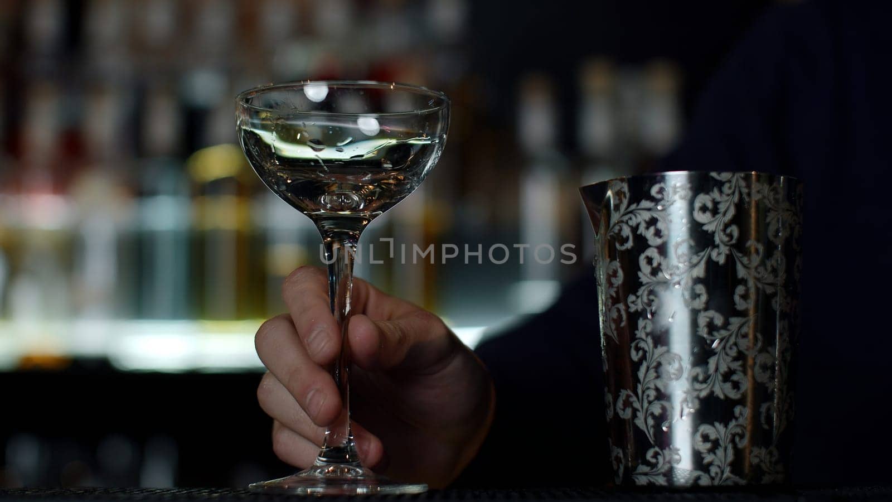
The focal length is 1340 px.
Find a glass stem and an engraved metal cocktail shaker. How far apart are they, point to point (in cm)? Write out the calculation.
Glass stem: at (341, 368), depth ≈ 61.4 cm
Engraved metal cocktail shaker: at (698, 324), depth ≈ 56.1 cm
Offset across the image ≈ 15.6 cm
Depth offset = 61.4 − 56.1 = 5.3 cm
Straight-line distance = √(offset across the image² + depth offset²) = √(15.6² + 5.3²) = 16.5 cm
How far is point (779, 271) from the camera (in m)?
0.57
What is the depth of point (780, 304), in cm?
57.0
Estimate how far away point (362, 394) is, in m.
0.71
